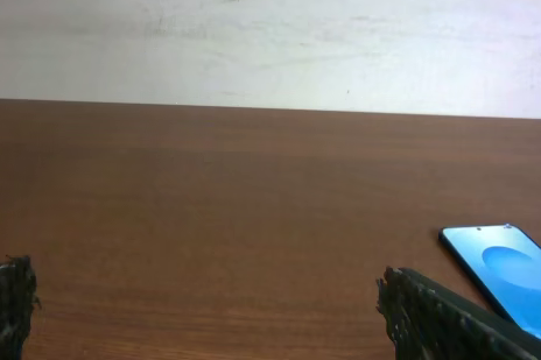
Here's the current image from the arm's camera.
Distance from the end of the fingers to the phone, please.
32.7 cm
